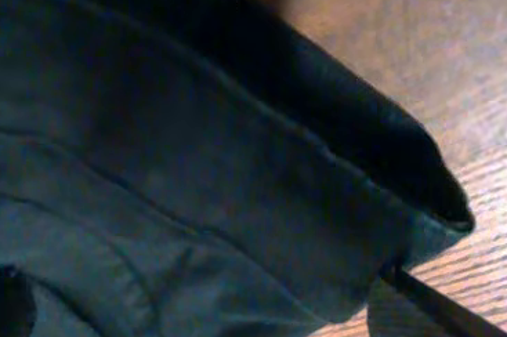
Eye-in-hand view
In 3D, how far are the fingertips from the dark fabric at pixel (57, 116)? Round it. Roughly 7 cm
